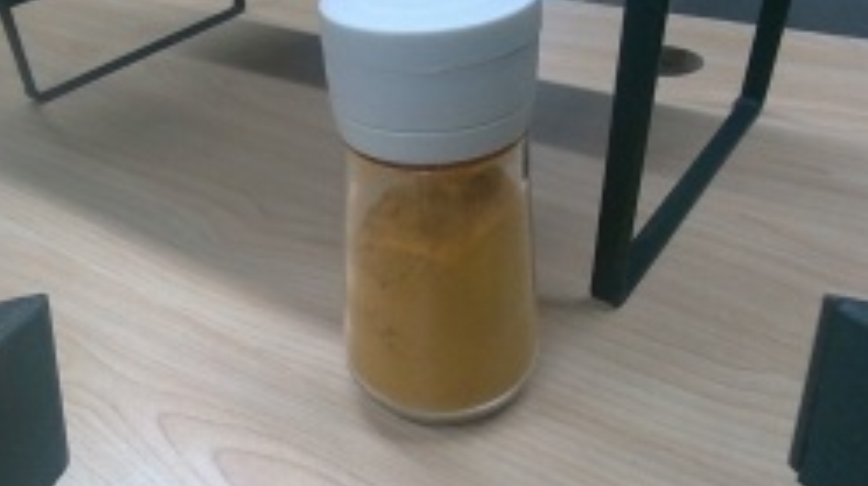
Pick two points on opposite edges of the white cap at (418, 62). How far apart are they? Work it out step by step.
True size ≈ 5.8 cm
Edges: (327, 62), (537, 62)
Apparent size = 537 - 327 = 210 px
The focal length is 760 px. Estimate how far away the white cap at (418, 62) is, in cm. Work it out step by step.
Depth = focal length × true size / apparent size = 760 × 5.8 / 210 = 21.0 cm
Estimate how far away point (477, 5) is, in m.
0.20
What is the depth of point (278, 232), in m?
0.40
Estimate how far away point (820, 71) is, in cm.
49.4
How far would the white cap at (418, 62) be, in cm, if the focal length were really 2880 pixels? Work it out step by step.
Depth = focal length × true size / apparent size = 2880 × 5.8 / 210 = 79.5 cm
